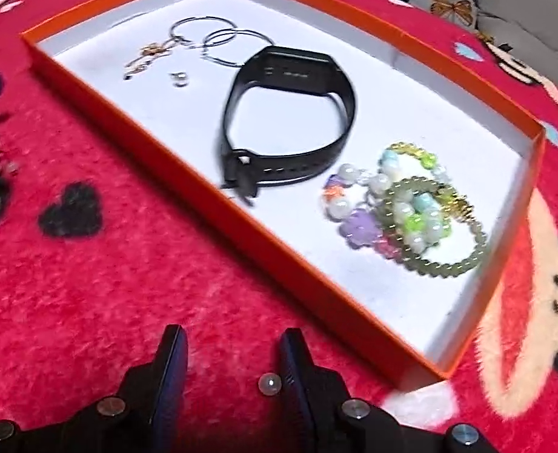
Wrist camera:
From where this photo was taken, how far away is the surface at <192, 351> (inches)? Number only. 4.9
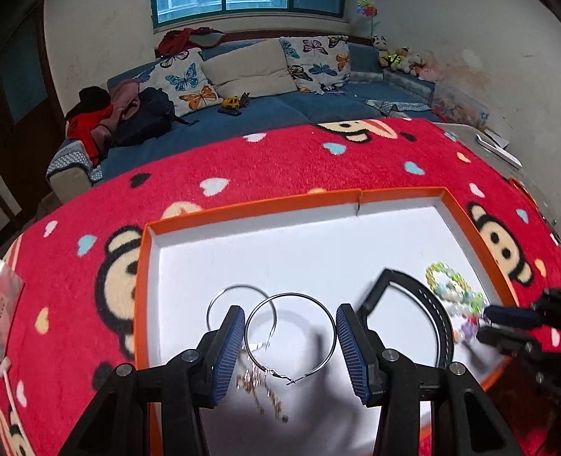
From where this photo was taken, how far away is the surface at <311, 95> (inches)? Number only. 55.4
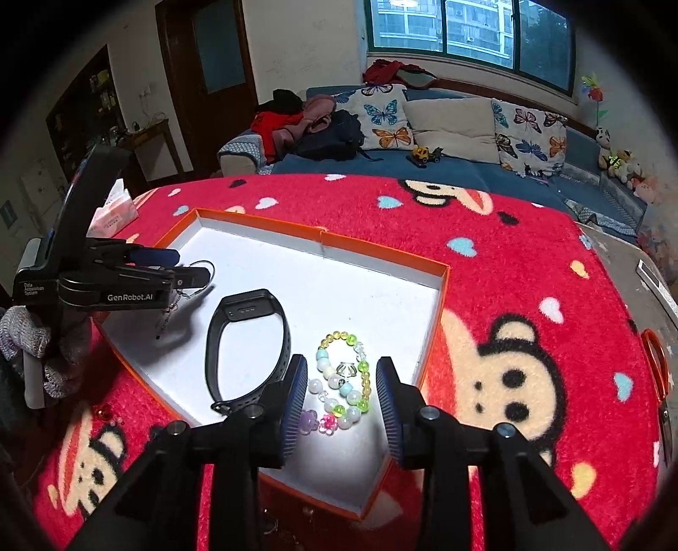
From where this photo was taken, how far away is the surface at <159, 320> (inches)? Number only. 8.5
